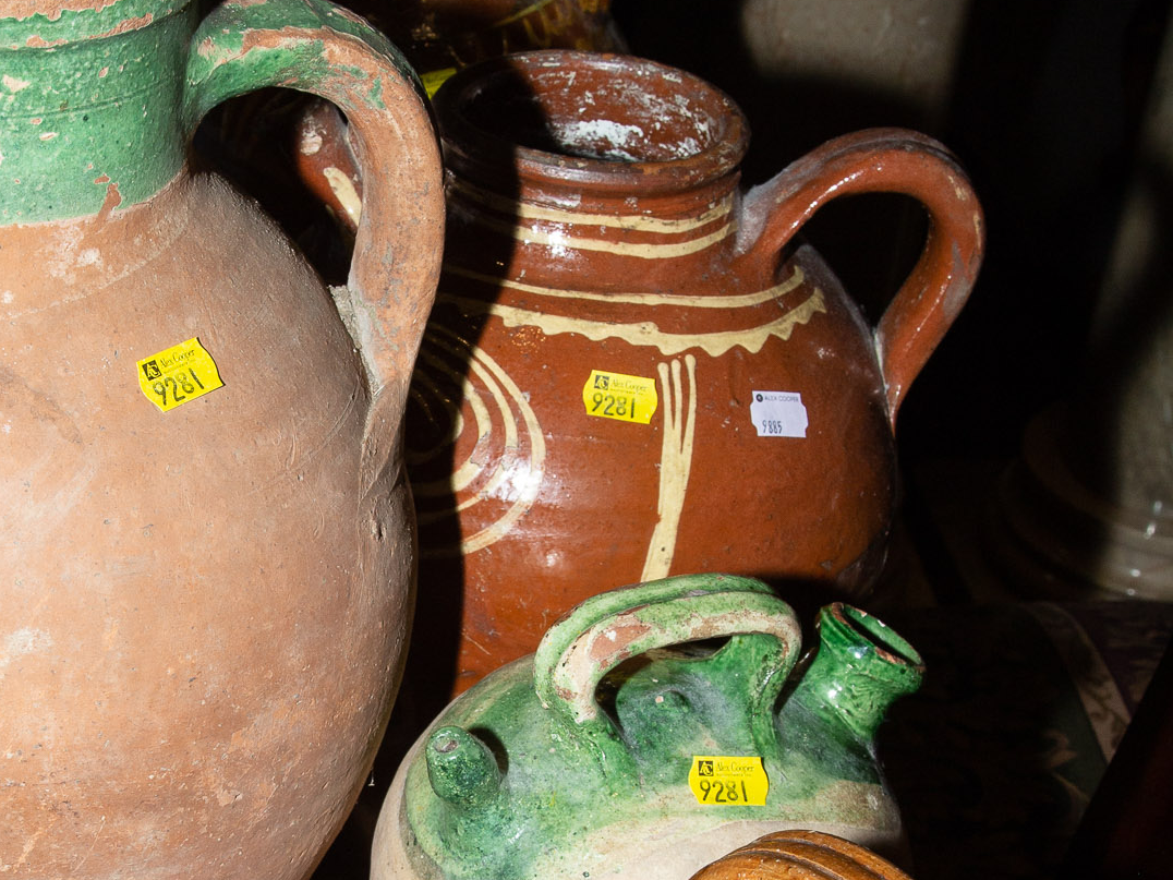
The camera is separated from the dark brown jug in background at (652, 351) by 947 millimeters.
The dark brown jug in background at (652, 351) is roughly 235 millimeters across.
